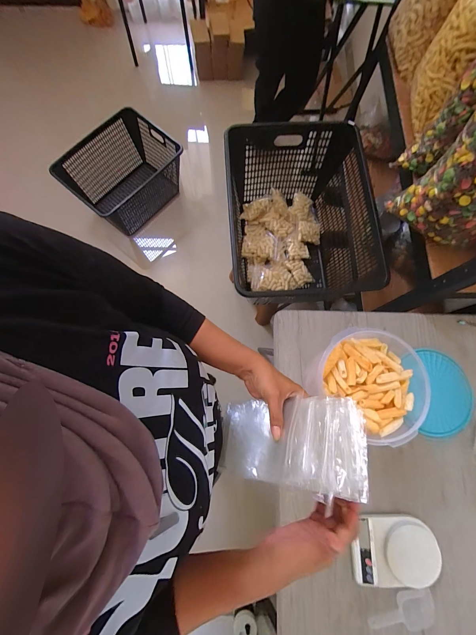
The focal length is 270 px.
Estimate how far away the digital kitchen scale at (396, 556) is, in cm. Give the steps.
Edges: (351, 551), (440, 551)
Physical size ≈ 19.5 cm
Apparent size = 440 - 351 = 89 px
Distance = focal length * physical size / apparent size = 270 * 19.5 / 89 = 59.2 cm
